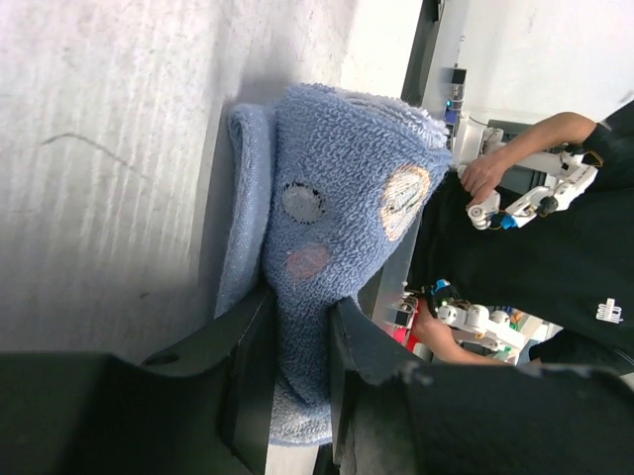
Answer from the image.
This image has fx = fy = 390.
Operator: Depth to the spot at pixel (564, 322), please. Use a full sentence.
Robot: The estimated depth of the spot at pixel (564, 322) from the camera is 36.5 inches.
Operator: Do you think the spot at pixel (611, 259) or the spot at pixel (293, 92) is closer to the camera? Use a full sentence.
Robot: When the spot at pixel (611, 259) and the spot at pixel (293, 92) are compared by distance to the camera, the closer is the spot at pixel (293, 92).
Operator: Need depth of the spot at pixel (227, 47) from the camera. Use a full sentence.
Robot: In this image, the depth of the spot at pixel (227, 47) is roughly 4.0 inches.
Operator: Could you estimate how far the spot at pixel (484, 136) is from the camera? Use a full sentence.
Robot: Relative to the camera, the spot at pixel (484, 136) sits at a depth of 42.3 inches.
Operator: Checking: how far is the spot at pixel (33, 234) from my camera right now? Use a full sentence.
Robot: From where the picture was taken, the spot at pixel (33, 234) is about 2.5 inches away.
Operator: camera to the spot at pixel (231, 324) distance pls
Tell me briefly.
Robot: The depth of the spot at pixel (231, 324) is 3.8 inches.
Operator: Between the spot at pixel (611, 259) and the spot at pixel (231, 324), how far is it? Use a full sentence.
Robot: In the real scene, the spot at pixel (231, 324) and the spot at pixel (611, 259) are separated by 40.9 inches, point to point.
